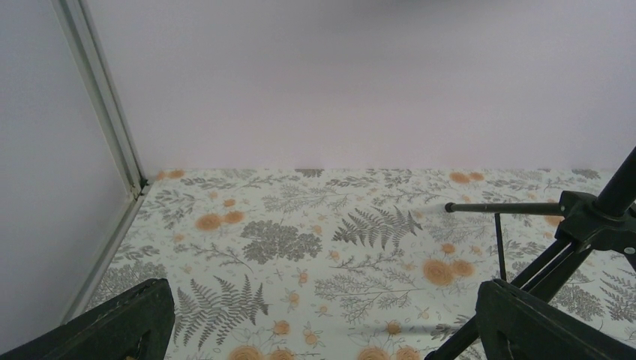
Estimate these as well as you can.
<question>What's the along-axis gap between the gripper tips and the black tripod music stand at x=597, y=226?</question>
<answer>About 13.2 cm.</answer>
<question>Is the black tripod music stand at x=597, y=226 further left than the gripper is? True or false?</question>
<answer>False.</answer>
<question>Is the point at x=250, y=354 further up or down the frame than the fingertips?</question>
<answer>Down.</answer>
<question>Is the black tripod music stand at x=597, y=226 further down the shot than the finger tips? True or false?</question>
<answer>False.</answer>
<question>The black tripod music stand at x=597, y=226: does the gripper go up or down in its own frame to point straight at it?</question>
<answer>Down.</answer>
